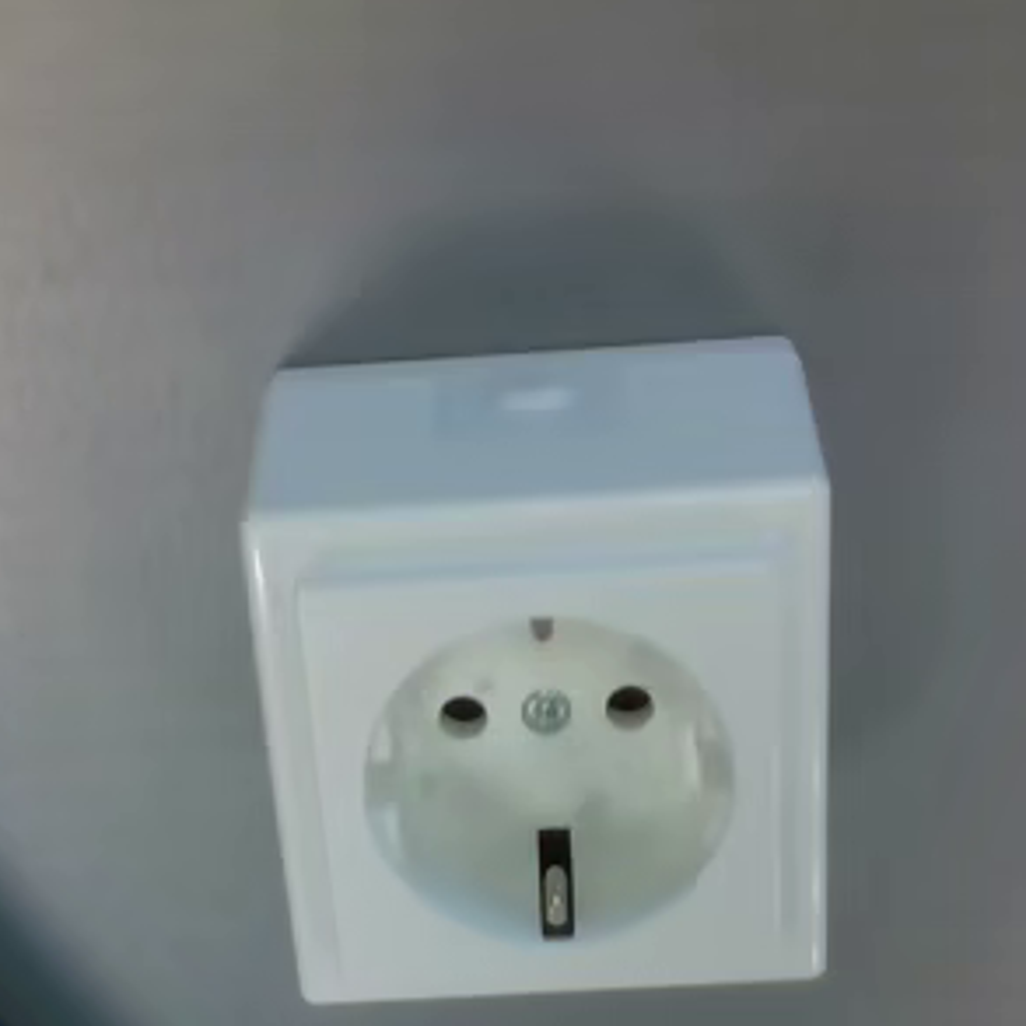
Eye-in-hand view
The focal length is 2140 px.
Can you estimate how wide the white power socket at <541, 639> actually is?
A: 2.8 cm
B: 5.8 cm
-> B: 5.8 cm
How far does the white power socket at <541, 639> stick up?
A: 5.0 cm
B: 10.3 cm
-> A: 5.0 cm
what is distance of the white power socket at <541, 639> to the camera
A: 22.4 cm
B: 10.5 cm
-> A: 22.4 cm
